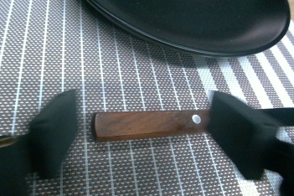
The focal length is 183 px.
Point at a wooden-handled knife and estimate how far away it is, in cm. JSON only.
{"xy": [150, 124], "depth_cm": 10.2}
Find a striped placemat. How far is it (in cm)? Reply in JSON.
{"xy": [116, 70], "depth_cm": 12.8}
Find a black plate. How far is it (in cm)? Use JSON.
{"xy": [200, 20], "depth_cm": 16.0}
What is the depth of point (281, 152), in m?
0.060
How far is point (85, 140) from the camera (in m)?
0.103
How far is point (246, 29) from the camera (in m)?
0.155
